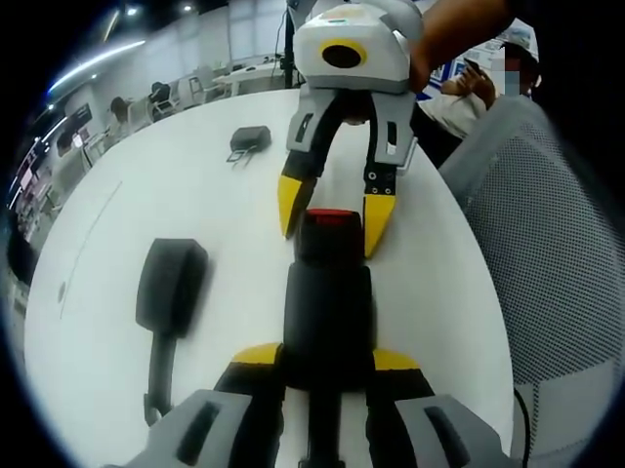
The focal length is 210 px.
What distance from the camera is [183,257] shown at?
12.7 centimetres

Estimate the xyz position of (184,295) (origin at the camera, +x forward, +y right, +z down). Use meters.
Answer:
(0.123, -0.099, 0.032)

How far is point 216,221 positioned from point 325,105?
5.76 inches

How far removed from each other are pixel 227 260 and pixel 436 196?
233 millimetres

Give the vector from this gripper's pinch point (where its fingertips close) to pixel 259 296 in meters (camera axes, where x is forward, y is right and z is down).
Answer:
(0.028, -0.049, -0.025)

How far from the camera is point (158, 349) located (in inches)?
4.28

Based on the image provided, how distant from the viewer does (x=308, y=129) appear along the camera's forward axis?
147 millimetres

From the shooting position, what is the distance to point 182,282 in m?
0.122

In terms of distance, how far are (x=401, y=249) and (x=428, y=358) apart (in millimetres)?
93

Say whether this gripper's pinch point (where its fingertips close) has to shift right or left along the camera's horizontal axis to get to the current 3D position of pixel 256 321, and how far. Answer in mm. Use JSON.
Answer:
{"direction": "left", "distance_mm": 49}

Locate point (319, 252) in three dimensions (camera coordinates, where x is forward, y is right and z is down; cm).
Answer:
(13.5, -0.1, 0.0)

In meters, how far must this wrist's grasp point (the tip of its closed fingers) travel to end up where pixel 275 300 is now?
0.051

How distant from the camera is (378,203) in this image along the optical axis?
0.144 m

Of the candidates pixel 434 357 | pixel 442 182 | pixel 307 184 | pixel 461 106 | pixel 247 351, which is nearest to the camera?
pixel 247 351

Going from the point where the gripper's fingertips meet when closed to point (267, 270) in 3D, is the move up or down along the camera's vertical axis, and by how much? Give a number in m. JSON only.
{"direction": "up", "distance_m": 0.044}

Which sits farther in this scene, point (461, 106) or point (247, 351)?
point (461, 106)

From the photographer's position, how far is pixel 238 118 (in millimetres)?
355

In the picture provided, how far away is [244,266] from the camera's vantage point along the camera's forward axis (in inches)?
6.16

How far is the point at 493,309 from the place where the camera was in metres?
0.135

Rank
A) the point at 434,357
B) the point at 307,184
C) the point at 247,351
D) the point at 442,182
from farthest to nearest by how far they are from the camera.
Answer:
the point at 442,182
the point at 307,184
the point at 434,357
the point at 247,351

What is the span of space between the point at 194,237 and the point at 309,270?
0.127m

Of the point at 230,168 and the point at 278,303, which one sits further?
the point at 230,168

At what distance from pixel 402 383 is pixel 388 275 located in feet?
0.311

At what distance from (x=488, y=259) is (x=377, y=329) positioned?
6.81 inches

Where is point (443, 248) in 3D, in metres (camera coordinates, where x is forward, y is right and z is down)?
(0.172, 0.115, -0.003)

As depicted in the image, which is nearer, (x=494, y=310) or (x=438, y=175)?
(x=494, y=310)

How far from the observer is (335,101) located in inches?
5.45
